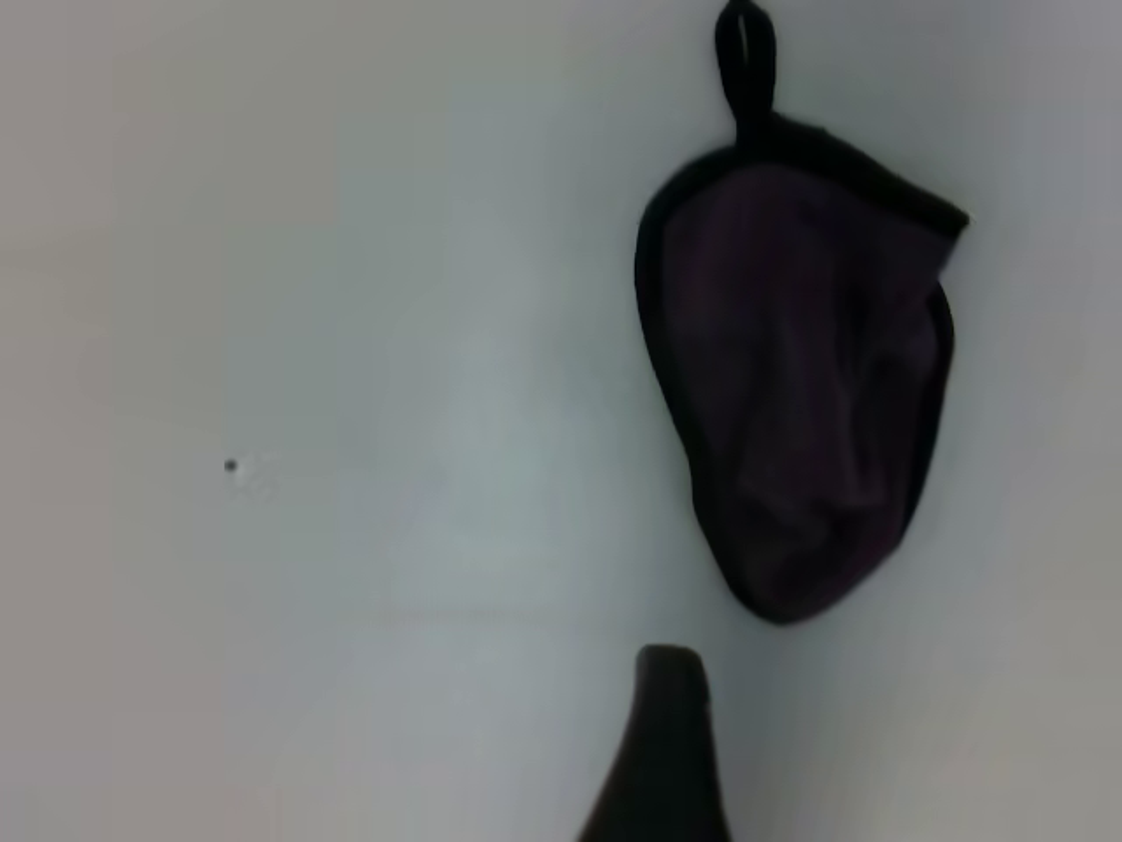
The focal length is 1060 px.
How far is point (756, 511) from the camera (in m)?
0.38
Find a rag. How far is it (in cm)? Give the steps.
Pixel: (798, 395)
Edges: (760, 616), (813, 126)
Size in the image = √((813 - 760)² + (616 - 126)²) = 493 px
True size ≈ 17.5 cm
Distance = focal length · true size / size in the image = 1060 · 17.5 / 493 = 37.6 cm
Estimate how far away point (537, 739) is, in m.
0.41
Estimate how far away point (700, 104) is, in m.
0.36
